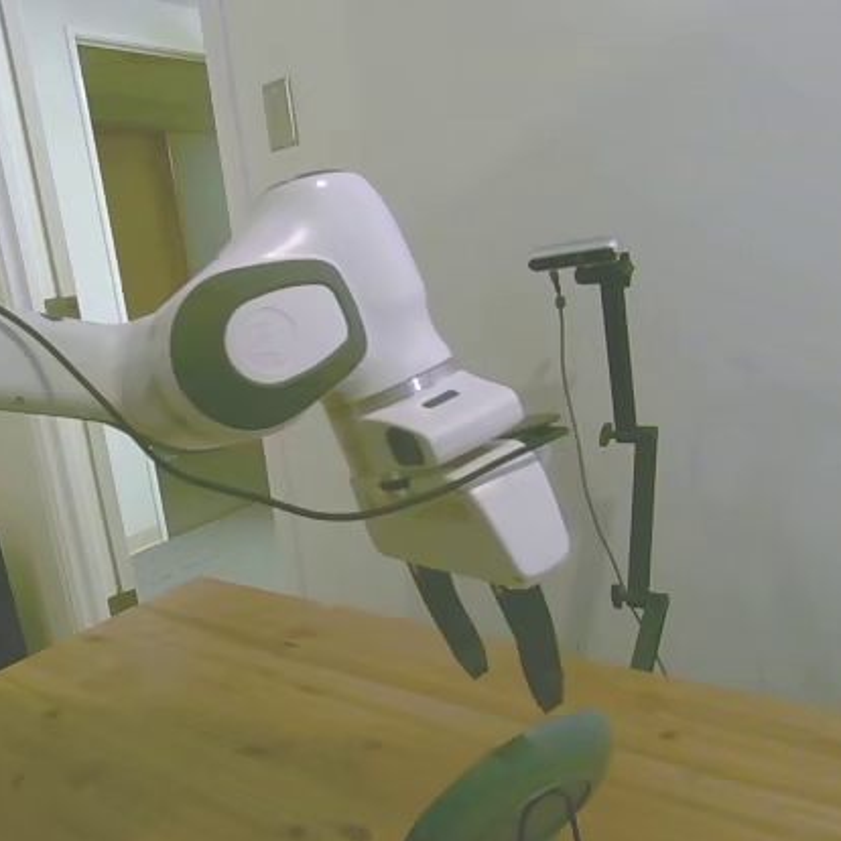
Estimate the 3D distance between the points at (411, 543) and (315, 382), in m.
0.162
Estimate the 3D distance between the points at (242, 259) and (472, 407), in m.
0.149
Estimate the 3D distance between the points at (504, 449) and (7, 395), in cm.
29.0
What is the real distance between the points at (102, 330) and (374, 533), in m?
0.241
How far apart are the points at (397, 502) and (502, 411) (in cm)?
12.7
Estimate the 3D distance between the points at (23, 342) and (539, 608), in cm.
34.6
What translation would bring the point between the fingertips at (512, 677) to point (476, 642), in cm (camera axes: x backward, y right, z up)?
-3.6, -1.7, 1.6
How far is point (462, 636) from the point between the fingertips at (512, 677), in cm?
4.8
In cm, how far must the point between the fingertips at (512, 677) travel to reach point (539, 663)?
5.9
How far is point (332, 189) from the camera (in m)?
0.451
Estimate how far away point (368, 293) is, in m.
0.452
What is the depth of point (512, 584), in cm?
46.1
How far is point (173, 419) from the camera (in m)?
0.463
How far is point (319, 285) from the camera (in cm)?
42.6
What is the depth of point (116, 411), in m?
0.510
